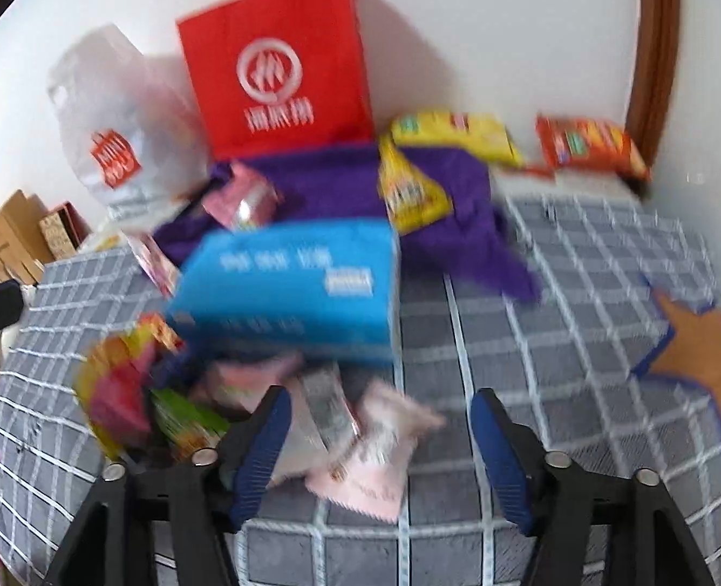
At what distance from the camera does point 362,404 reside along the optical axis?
0.613ft

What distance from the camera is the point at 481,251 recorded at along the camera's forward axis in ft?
0.773

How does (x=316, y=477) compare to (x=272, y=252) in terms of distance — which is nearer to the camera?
(x=316, y=477)

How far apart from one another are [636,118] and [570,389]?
1.756ft

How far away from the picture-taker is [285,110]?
380 mm

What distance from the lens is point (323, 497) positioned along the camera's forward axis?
15.1 centimetres

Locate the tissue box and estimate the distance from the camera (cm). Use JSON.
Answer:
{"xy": [298, 291], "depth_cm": 19.0}

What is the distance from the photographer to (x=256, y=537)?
0.135 meters

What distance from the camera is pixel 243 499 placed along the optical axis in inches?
2.61

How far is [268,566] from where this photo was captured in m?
0.125

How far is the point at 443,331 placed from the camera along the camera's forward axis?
0.225 meters

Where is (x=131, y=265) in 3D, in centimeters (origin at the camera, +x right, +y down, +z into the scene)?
(-27.9, -3.6, 33.3)

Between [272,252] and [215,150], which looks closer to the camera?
[272,252]

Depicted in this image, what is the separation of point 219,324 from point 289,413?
110 mm

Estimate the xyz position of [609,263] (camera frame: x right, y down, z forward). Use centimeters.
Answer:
(23.2, -3.1, 24.7)

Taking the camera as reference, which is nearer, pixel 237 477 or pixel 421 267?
pixel 237 477

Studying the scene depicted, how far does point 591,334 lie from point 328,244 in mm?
198

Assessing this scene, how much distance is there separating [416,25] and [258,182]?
33.0cm
